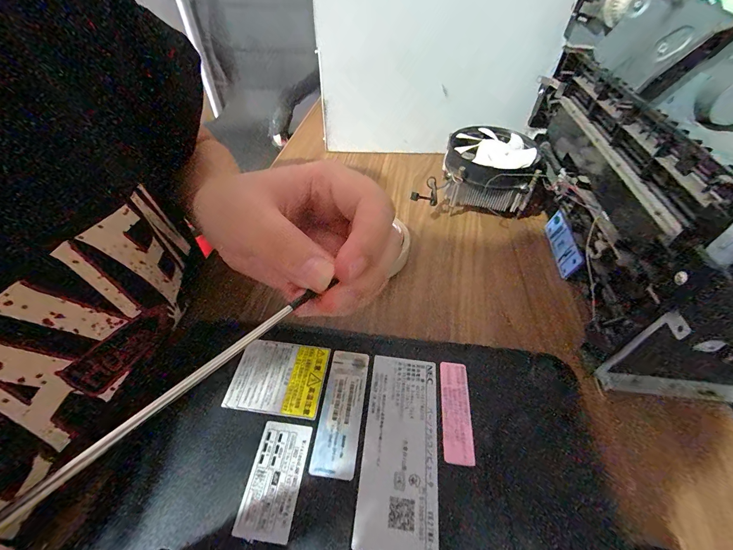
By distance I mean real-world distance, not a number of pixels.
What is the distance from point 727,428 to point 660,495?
76 mm

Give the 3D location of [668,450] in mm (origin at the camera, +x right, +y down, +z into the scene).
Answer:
(196, 114, 207)

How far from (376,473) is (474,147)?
1.055 feet

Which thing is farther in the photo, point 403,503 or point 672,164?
point 672,164

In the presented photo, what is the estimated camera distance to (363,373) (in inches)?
7.85

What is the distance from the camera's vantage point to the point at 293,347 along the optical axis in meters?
0.21

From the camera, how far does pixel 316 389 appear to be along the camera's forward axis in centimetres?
19.2

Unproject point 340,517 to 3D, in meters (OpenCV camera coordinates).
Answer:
(-0.012, 0.117, 0.154)

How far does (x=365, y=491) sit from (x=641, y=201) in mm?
241

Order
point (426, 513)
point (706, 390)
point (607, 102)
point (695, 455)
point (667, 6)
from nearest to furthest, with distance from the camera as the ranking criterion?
1. point (426, 513)
2. point (695, 455)
3. point (706, 390)
4. point (607, 102)
5. point (667, 6)

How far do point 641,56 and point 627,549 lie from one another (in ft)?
1.35

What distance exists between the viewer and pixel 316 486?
0.16 metres

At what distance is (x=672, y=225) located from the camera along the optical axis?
187 millimetres

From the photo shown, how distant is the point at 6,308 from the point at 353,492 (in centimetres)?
19.0

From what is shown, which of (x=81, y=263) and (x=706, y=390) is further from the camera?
(x=706, y=390)

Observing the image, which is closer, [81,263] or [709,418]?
[81,263]

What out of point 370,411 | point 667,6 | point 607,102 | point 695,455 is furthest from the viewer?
point 667,6

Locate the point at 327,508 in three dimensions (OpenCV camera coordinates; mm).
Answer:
(-19, 114, 155)

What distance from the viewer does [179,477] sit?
0.526 feet

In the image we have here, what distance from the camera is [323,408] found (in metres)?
0.18

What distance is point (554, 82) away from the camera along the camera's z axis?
322 millimetres

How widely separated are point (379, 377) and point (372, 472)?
5.1 cm

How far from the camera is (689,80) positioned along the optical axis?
0.32 m
